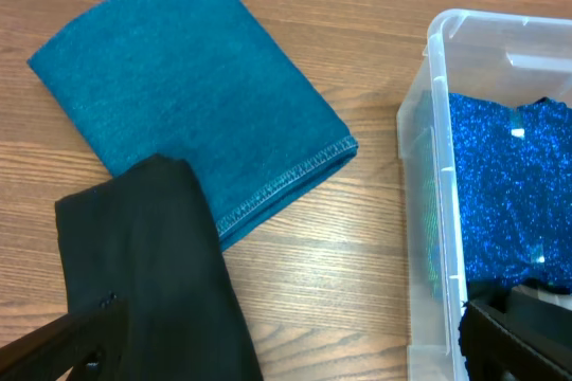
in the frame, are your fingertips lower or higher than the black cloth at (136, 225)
lower
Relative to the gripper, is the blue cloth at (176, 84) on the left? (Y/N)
Y
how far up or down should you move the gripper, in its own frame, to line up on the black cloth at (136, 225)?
down by 8.1 centimetres
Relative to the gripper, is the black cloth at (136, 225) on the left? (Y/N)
Y
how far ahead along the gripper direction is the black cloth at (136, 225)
17.5 centimetres
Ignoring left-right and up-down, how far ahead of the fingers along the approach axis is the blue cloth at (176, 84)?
29.6 centimetres
